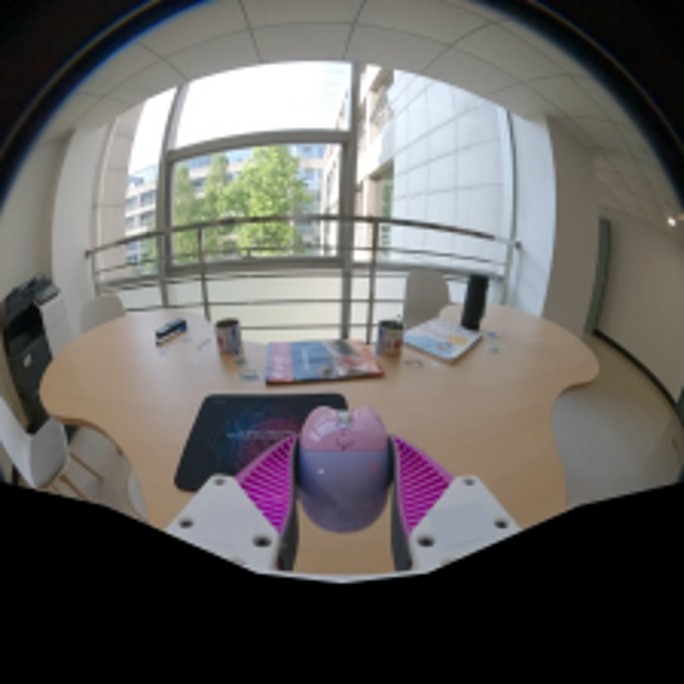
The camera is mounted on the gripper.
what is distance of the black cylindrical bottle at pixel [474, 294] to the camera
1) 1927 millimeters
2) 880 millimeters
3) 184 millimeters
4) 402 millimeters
2
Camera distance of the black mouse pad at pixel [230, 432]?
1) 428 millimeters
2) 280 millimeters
1
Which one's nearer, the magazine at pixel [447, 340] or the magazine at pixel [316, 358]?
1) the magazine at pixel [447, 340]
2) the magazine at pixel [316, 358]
2
